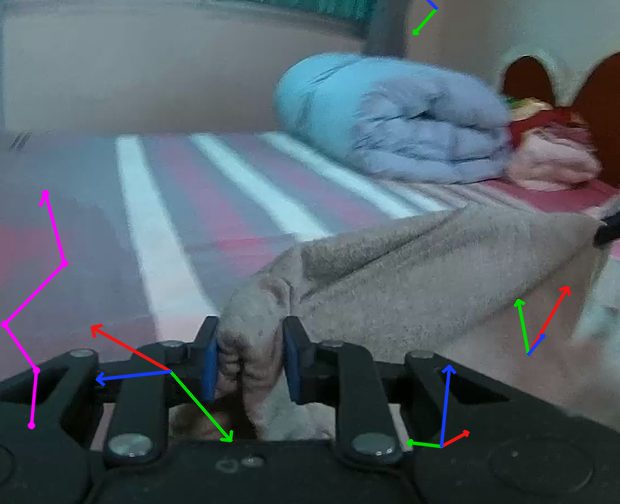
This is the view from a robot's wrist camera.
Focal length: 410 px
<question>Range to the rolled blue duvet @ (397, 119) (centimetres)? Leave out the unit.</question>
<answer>87.3</answer>
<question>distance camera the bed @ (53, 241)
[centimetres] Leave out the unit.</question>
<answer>42.2</answer>
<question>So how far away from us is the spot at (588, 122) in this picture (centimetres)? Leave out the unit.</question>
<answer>126.0</answer>
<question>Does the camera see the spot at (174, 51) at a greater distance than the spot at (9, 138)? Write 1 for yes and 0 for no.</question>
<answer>1</answer>
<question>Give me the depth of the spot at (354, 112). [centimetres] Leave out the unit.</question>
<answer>84.7</answer>
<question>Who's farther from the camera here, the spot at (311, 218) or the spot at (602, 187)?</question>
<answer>spot at (602, 187)</answer>
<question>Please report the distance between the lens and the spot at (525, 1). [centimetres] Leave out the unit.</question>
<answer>141.6</answer>
